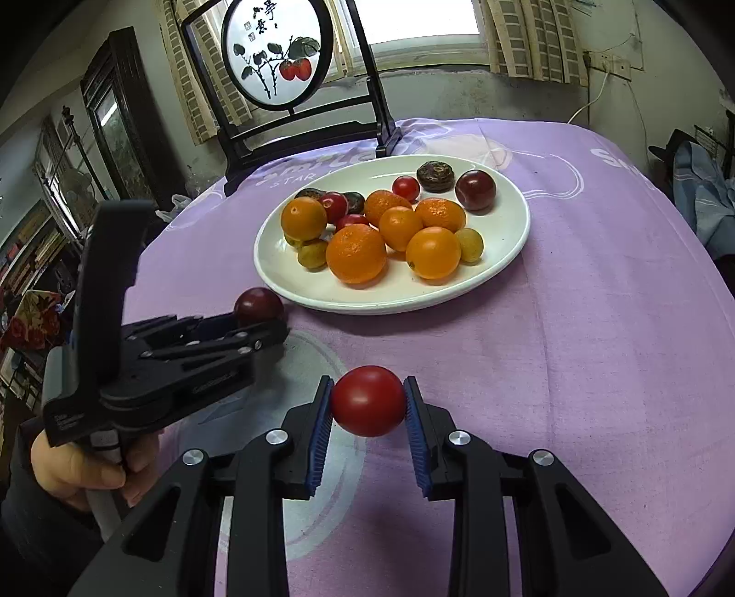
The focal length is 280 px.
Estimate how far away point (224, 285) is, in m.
0.28
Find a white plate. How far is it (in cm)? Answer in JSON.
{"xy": [399, 291], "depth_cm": 20.6}
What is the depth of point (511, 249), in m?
0.17
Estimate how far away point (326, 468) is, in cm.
14.2
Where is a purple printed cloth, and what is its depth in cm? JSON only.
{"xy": [596, 353], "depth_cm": 13.7}
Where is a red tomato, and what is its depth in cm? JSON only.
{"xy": [368, 398], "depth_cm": 10.4}
